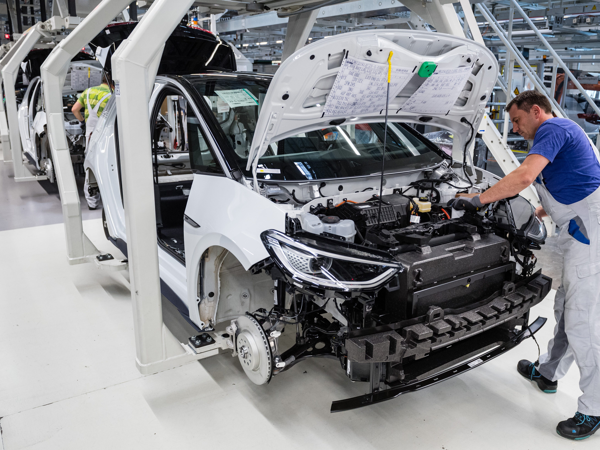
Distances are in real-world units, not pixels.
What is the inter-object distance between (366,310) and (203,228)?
1006 mm

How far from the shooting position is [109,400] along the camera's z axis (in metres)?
2.62

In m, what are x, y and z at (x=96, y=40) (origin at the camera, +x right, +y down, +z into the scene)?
(-1.67, -1.52, 4.09)

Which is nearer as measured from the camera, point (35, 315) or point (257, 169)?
point (257, 169)

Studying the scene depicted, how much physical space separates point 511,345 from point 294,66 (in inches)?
66.5

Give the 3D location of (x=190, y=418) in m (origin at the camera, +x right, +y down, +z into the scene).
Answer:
(-0.55, 0.97, 2.48)

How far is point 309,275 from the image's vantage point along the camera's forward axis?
1.94 m

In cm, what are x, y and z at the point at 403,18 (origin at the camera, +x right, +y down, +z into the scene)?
(205, -408, 961)

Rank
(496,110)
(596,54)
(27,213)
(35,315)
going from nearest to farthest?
(35,315), (27,213), (496,110), (596,54)

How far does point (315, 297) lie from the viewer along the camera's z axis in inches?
84.8

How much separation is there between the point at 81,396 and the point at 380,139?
230 centimetres

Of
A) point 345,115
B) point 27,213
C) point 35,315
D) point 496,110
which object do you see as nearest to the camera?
point 345,115

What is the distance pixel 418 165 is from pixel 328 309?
131cm

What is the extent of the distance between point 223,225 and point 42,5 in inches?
312

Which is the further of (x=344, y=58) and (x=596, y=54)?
(x=596, y=54)

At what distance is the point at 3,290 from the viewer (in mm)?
3996

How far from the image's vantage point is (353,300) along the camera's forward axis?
2.03m

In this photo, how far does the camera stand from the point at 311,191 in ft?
8.54

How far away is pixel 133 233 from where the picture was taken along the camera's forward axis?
7.82 feet

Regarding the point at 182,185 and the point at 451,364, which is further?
the point at 182,185

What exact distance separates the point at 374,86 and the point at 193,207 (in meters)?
1.15

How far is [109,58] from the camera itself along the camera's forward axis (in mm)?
3814

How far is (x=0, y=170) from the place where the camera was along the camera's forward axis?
933 cm
